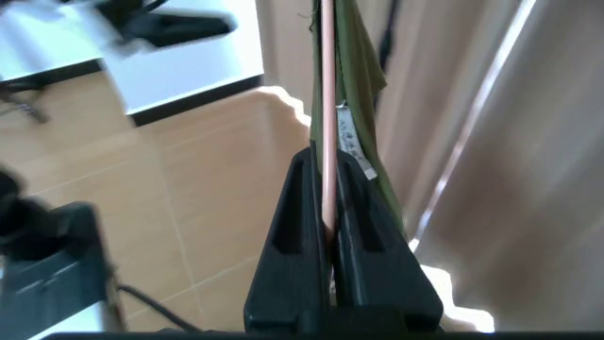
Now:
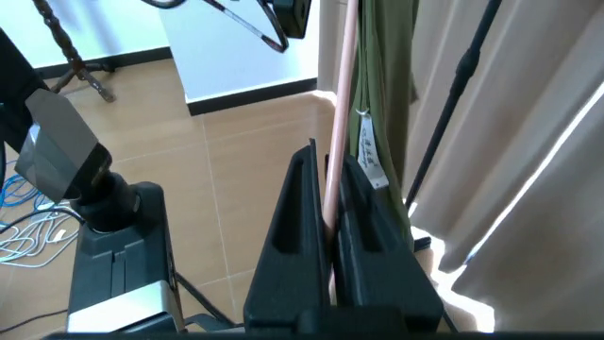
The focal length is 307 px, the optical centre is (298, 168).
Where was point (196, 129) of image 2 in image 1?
[143, 141]
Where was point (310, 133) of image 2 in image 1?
[262, 130]
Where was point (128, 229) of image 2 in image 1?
[59, 253]
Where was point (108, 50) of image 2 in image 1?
[33, 67]
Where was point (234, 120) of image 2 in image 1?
[182, 126]
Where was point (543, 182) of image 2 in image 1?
[469, 148]
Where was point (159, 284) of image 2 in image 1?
[95, 307]
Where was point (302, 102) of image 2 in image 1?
[249, 100]
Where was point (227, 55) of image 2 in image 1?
[165, 60]
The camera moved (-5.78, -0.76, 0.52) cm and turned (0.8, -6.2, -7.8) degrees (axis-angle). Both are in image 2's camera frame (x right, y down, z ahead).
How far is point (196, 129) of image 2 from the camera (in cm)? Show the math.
Match in image 1: (143, 141)
Lens distortion: small
Without the rotation = (143, 141) rotated by (-0.8, 6.2, 7.8) degrees = (187, 129)
Disparity in x = 187 - 196 = -9 px, too small to triangulate
Depth by eye ≈ 177.1 cm
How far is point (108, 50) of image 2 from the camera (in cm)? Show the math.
Match in image 1: (33, 67)
Lens distortion: small
Without the rotation = (33, 67) rotated by (-0.8, 6.2, 7.8) degrees = (101, 49)
Disparity in x = 101 - 108 = -7 px, too small to triangulate
Depth by eye ≈ 226.6 cm
